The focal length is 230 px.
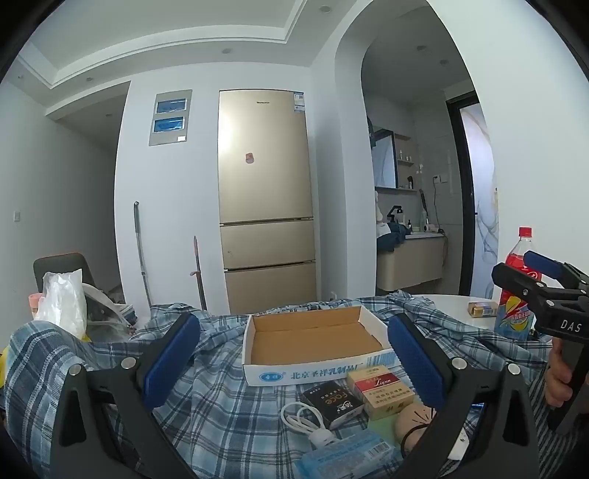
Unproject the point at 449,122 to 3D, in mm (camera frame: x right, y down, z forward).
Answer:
(1524, -1244, 1577)

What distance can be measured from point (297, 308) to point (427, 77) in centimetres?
236.6

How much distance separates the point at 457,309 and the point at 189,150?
1850 mm

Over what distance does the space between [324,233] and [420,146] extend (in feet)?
5.05

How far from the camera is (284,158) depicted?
1.20 meters

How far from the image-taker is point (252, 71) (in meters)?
1.54

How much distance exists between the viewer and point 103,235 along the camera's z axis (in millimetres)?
2491

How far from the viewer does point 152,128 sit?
1374 mm

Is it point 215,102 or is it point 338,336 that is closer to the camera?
point 338,336

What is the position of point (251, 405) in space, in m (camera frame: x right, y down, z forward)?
(-0.055, 0.202, 0.238)

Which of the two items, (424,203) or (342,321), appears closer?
(342,321)

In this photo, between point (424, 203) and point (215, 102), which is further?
point (424, 203)

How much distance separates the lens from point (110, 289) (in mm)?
2556

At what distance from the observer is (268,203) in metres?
1.21

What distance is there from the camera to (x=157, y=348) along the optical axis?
70 millimetres

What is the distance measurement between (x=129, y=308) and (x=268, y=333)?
37.5 centimetres

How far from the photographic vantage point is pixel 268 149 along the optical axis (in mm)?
1176

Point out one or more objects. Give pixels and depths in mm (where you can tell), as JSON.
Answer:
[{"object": "empty cardboard tray", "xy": [313, 336], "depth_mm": 420}, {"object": "white cable", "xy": [301, 416]}]
